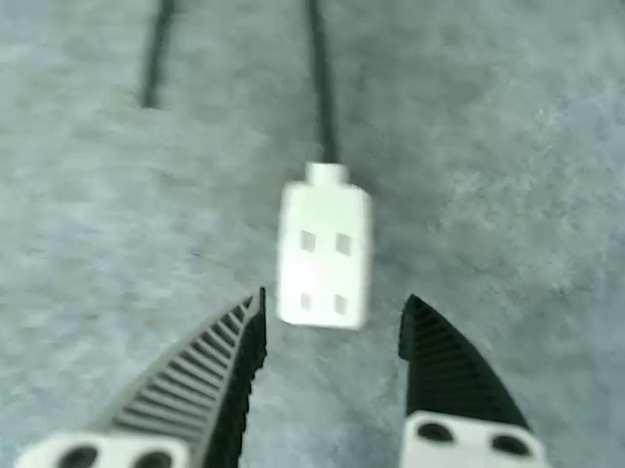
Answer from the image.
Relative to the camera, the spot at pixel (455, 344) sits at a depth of 10.3 cm.
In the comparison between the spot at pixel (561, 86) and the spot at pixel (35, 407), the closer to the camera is the spot at pixel (561, 86).
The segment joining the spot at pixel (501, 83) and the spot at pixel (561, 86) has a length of 2.0 cm.
